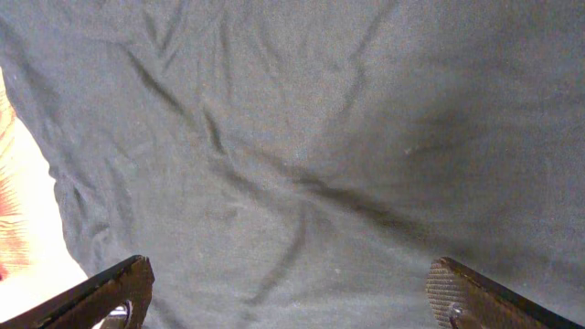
How far is the spot at (246, 41) to the spot at (219, 189)? Use inches. Just the number. 4.7
Work out which of the spot at (219, 189) and the spot at (334, 77) is closer to the camera. spot at (334, 77)
Between the spot at (398, 166) and the spot at (107, 31), how far is it? Use inches. Just the number. 10.2
the depth at the spot at (107, 31)? Use inches. Just the number. 9.8
How far off is the spot at (114, 177) from whoever took this picture? Use inches. Just the number. 11.8
Camera distance of the spot at (514, 75)? Use inches. Just the number. 6.0
Is the spot at (246, 41) in excess of 16 inches from the lens? Nope.
From the spot at (334, 77), how far is the spot at (114, 177)? Use inches. Just the number. 9.6
